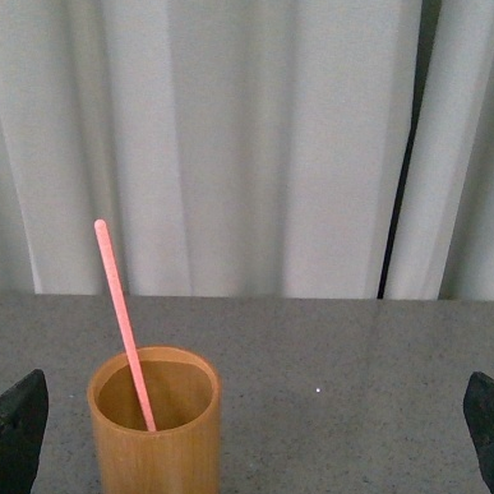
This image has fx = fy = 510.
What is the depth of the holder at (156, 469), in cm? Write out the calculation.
Physical span ≈ 7.3 cm
Edges: (97, 456), (218, 456)
Span in the image = 218 - 97 = 121 px
Distance = focal length * physical span / span in the image = 510 * 7.3 / 121 = 30.8 cm
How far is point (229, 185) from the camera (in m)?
0.574
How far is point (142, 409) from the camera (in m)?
0.333
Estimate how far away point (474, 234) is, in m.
0.610
